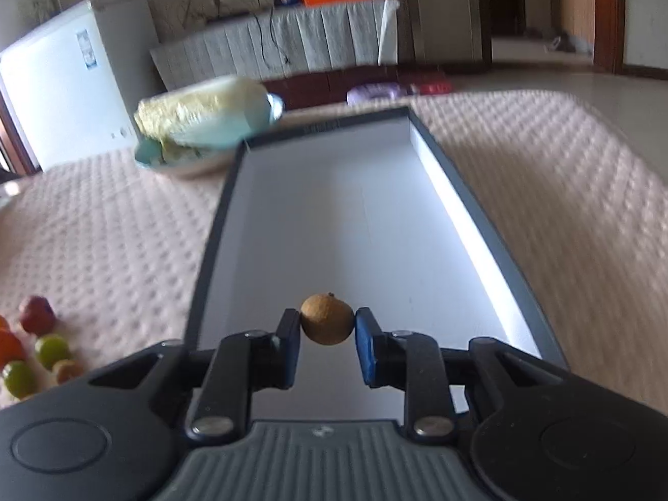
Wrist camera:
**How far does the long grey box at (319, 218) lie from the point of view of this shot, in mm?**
Roughly 299 millimeters.

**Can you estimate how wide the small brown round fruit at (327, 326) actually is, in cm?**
Close to 1.8 centimeters.

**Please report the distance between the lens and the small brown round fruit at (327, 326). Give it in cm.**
12.4 centimeters or so.

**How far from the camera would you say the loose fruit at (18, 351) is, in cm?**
About 21.8 centimeters from the camera.

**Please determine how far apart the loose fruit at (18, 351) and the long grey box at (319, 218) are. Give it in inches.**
I get 11.0 inches.

